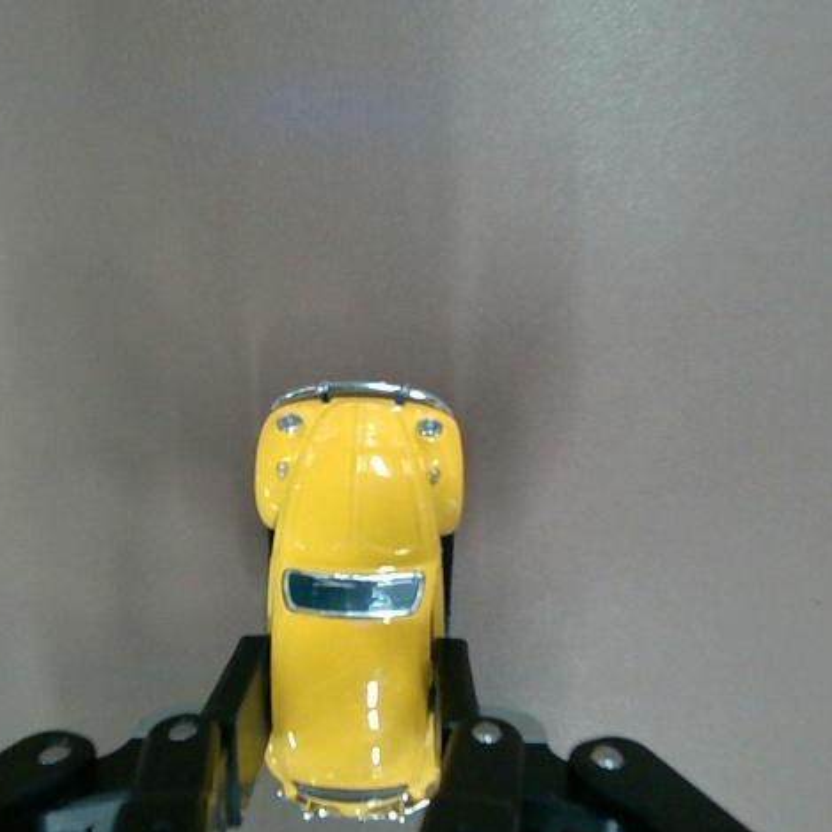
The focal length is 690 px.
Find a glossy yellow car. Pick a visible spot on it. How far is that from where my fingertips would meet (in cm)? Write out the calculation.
Where the fingertips would meet: pixel (356, 678), depth ≈ 16.4 cm
Glossy yellow car: pixel (359, 460), depth ≈ 14.5 cm
Ahead = object depth − fingertip depth = 14.5 − 16.4 = -1.9 cm
Right of the fingertips ≈ 0.2 cm
Down from the fingertips ≈ -5.3 cm
Distance = √(ahead² + right² + down²) = √((-1.9)² + 0.2² + (-5.3)²) = 5.6 cm
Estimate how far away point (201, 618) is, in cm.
18.4
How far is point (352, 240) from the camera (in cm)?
16.4
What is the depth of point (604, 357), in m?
0.17
